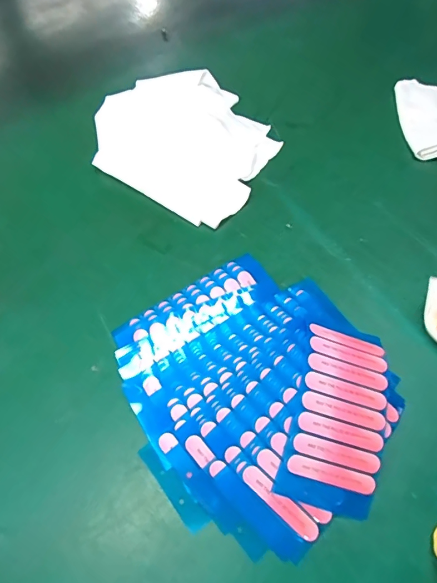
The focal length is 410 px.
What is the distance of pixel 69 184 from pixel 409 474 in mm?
333

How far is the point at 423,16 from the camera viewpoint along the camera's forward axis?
0.48m

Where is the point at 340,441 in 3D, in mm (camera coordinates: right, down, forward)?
(69, 85, 233)

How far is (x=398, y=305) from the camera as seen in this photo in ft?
0.95

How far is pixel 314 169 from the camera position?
36.1cm

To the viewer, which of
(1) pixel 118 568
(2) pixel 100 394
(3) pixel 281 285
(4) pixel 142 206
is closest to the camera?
(1) pixel 118 568

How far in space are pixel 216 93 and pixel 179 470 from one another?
1.099 ft

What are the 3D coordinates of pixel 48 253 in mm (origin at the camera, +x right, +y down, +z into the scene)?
(-134, -30, 325)

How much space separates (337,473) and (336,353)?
6.8 centimetres

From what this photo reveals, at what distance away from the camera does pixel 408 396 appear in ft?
0.86

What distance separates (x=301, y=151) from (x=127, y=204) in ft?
0.53

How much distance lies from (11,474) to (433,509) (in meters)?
0.25

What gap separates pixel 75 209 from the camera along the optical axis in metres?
0.34

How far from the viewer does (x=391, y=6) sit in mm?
499

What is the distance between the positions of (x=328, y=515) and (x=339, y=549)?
0.060ft

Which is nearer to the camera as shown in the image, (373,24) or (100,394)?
(100,394)

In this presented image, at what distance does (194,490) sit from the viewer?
23.9 centimetres

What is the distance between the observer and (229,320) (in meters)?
0.28

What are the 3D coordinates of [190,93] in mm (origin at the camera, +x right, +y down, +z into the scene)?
(-27, -190, 394)

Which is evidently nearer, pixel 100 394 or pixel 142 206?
pixel 100 394

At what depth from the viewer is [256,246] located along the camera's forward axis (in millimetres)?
324

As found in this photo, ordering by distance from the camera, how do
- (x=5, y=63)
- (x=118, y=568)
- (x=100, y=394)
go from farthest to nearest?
(x=5, y=63), (x=100, y=394), (x=118, y=568)

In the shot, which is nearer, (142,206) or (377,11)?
(142,206)
